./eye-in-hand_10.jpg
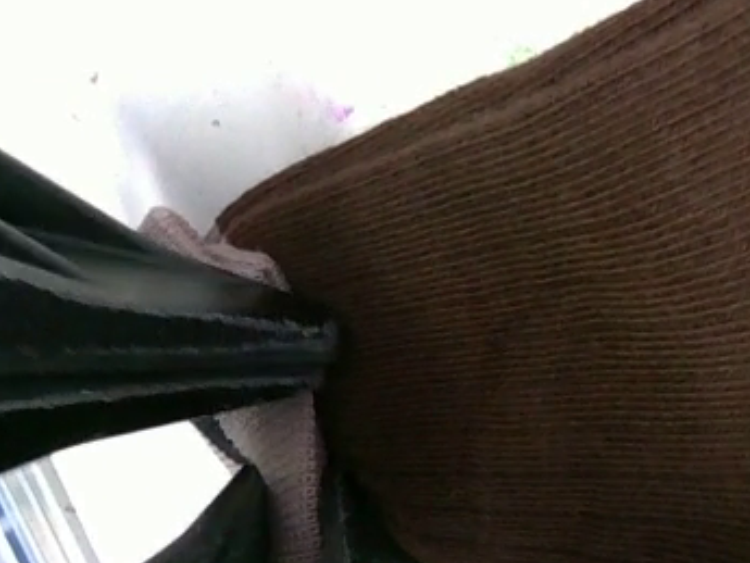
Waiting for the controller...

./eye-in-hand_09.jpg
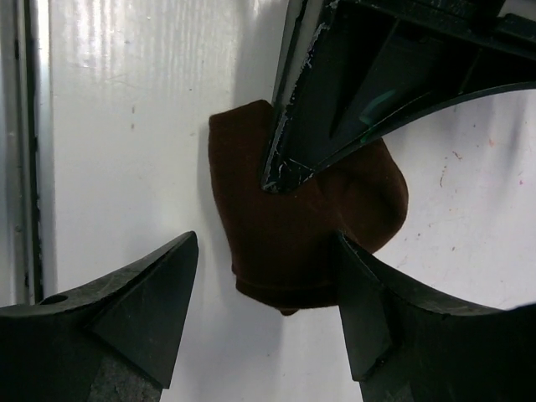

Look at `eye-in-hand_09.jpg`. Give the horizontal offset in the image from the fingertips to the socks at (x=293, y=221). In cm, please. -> 1.4 centimetres right
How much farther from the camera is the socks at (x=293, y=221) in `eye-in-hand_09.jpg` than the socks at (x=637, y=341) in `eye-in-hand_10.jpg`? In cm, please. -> 5.9 centimetres
